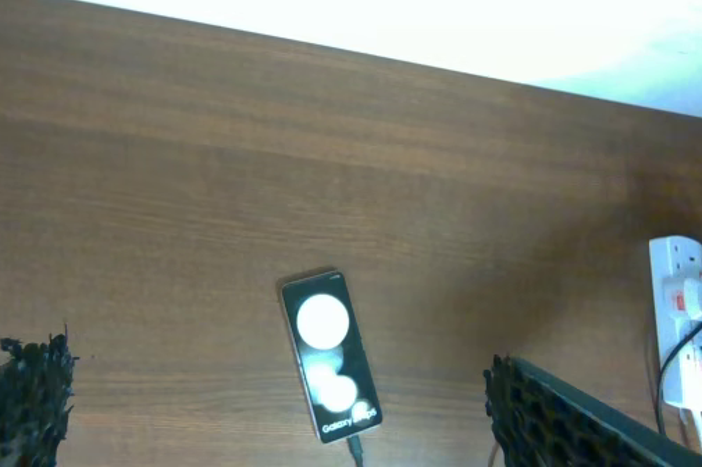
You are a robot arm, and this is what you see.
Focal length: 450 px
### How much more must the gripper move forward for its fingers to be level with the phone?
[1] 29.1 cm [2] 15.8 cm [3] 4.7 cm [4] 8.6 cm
[1]

